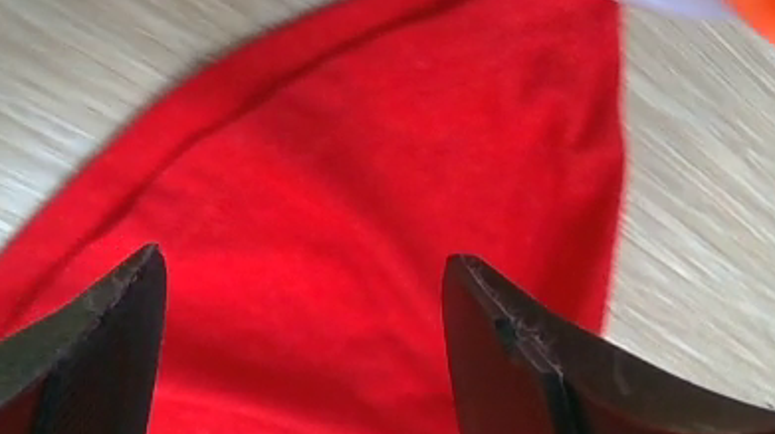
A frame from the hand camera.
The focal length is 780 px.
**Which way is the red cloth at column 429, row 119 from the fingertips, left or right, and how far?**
3.2 cm right

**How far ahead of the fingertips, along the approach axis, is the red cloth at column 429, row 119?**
6.9 cm

